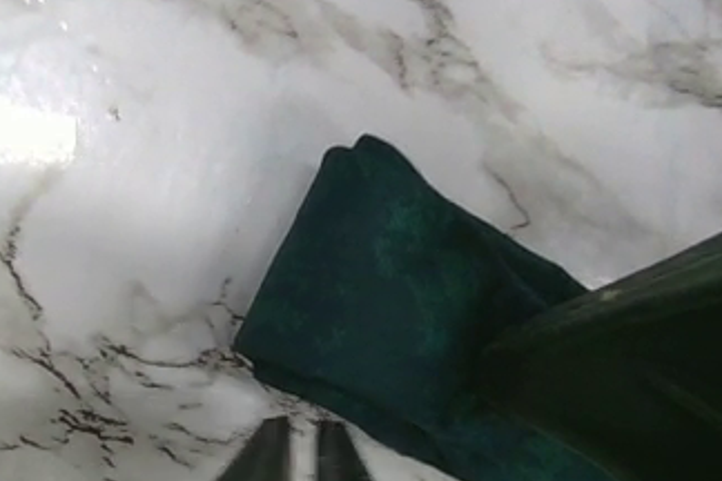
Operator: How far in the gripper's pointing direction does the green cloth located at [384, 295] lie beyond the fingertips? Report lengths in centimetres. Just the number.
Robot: 3.2
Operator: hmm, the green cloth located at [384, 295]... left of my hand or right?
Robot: right
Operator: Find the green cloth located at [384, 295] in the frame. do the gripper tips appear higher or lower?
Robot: lower
